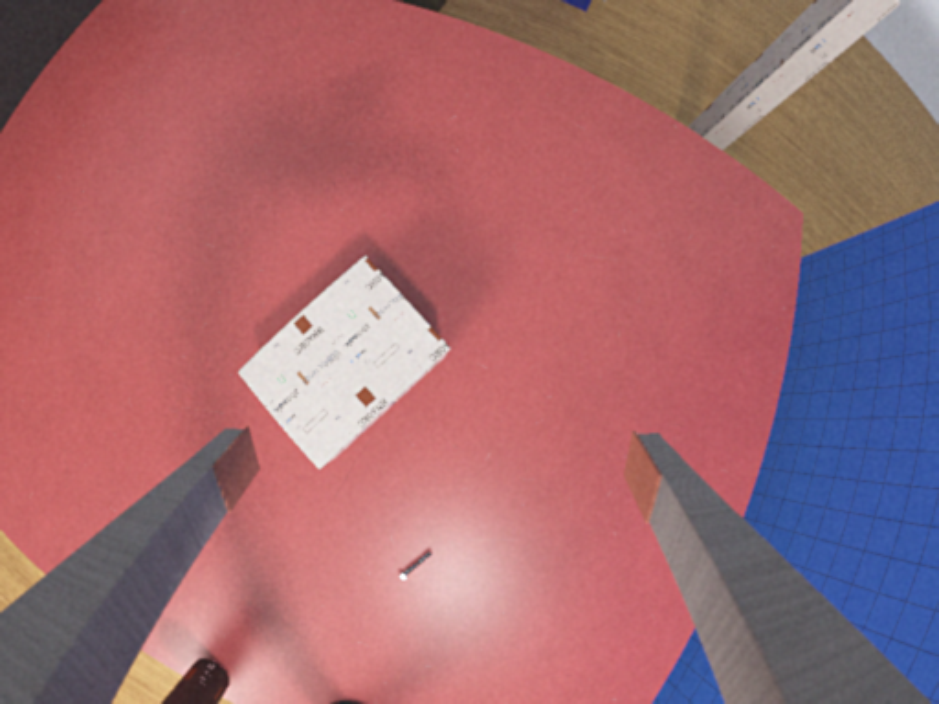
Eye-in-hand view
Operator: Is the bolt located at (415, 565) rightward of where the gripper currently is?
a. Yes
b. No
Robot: b
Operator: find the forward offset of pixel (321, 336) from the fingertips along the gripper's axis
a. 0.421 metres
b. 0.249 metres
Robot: b
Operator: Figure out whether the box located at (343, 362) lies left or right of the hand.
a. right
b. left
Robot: b
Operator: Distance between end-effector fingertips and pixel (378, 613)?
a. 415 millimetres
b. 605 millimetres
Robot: a
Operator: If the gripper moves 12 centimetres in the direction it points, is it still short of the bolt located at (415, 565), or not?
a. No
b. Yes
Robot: b
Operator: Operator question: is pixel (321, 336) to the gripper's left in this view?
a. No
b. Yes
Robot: b
